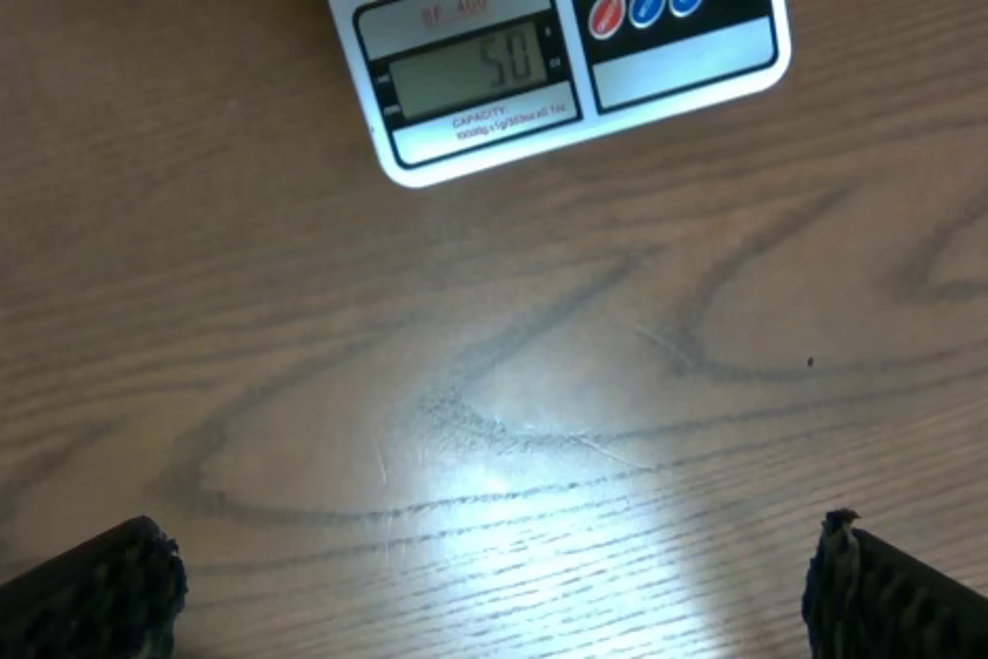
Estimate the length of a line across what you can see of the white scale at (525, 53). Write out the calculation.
Actual size ≈ 15.3 cm
Edge pixels: (351, 68), (785, 68)
Size in pixels = 785 − 351 = 434 px
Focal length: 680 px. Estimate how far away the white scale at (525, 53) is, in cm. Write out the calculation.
Distance = focal length × actual size / size in pixels = 680 × 15.3 / 434 = 24.0 cm
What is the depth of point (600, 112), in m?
0.241
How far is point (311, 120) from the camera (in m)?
0.253
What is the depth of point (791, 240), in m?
0.267
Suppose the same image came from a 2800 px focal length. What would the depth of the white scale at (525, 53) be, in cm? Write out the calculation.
Distance = focal length × actual size / size in pixels = 2800 × 15.3 / 434 = 98.7 cm
